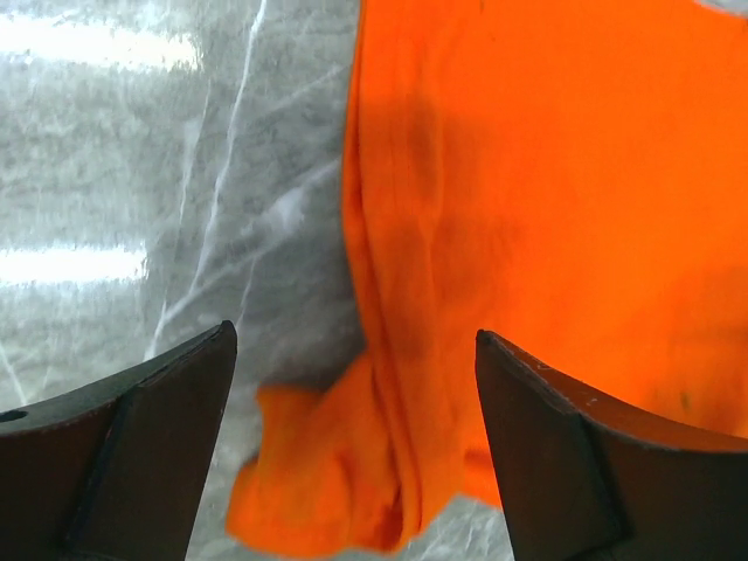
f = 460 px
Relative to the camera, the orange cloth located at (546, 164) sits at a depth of 20.3 cm.
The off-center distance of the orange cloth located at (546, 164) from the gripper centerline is 8.2 cm to the right.
